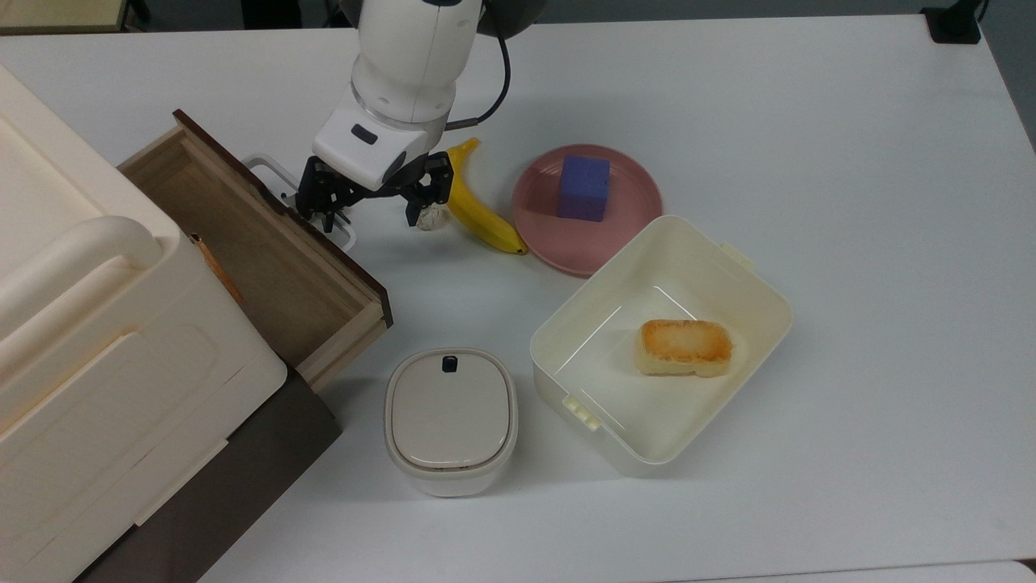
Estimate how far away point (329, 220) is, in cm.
74.9
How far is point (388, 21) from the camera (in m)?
0.514
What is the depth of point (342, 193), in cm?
71.9
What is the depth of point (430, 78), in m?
0.551
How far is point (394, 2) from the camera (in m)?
0.501
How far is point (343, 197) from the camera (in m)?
0.716
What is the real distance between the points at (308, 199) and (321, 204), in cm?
2.4
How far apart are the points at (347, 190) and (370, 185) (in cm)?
14.6
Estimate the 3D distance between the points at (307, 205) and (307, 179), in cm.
2.7
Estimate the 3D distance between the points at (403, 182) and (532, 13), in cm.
19.1
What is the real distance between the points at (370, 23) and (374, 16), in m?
0.009
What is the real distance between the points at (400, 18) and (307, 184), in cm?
24.8
